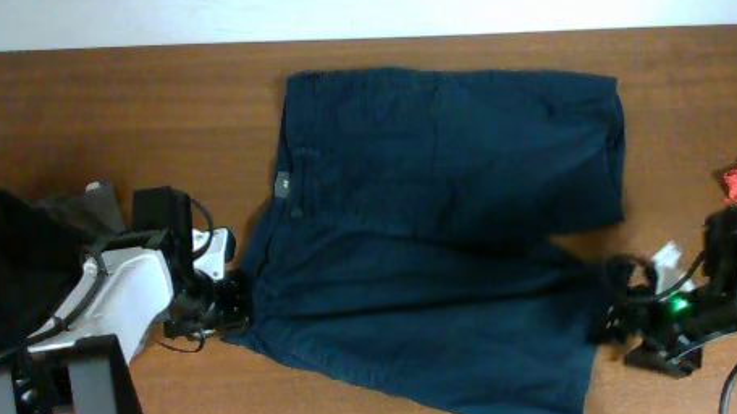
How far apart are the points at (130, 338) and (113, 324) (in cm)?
3.5
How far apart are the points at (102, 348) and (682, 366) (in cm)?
60.5
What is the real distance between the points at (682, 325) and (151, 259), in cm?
53.3
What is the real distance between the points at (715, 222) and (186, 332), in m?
0.598
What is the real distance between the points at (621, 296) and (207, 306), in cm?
45.7
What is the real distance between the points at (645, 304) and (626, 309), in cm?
2.2
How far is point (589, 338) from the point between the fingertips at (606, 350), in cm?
3.9
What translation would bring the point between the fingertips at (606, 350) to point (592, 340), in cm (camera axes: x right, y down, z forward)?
-2.5, -1.5, -3.2
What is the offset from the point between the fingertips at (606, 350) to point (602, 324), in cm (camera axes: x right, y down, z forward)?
-1.3, -3.4, -3.0
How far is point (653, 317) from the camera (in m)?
0.807
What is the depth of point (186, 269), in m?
0.703
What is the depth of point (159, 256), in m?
0.648
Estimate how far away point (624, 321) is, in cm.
81.0
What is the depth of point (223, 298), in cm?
83.0
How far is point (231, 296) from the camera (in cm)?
84.2
